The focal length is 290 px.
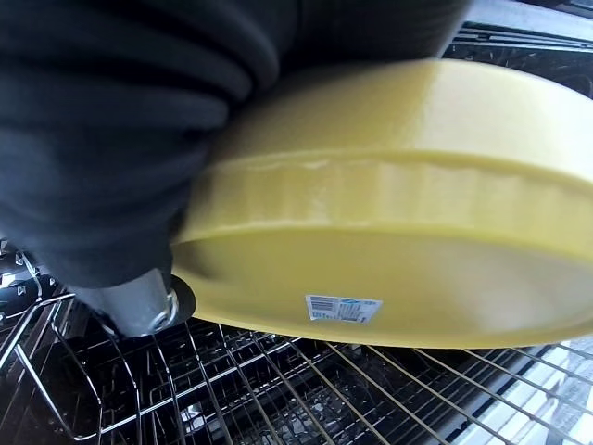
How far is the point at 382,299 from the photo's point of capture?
7.35 inches

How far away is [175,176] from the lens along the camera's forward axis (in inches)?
2.39

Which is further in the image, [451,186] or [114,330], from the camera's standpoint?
[114,330]

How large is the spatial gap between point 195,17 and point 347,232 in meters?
0.046

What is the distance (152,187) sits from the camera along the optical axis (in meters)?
0.059

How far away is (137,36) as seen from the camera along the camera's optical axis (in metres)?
0.042

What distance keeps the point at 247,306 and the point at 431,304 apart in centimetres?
11.8

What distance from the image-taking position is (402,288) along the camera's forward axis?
0.171m

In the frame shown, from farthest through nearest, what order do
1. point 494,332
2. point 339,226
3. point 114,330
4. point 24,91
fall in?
point 494,332 > point 114,330 > point 339,226 > point 24,91

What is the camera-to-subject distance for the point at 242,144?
0.067 metres

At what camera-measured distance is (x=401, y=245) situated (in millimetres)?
138

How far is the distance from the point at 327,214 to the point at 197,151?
3.0cm

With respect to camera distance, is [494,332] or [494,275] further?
[494,332]

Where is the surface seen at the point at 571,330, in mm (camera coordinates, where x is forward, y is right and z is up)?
(161, 161, -52)

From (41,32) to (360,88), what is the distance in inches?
2.15

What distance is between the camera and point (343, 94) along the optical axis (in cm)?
6.3

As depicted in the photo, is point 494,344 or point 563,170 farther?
point 494,344

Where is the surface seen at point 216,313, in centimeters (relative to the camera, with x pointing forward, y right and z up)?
(20.4, -4.7, -5.4)

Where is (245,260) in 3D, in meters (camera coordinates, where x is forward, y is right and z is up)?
(0.158, -0.021, -0.013)

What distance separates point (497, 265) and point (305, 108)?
0.398ft

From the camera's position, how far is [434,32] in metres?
0.057

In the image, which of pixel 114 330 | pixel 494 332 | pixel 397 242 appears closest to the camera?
pixel 114 330

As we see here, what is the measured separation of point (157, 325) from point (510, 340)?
8.38 inches
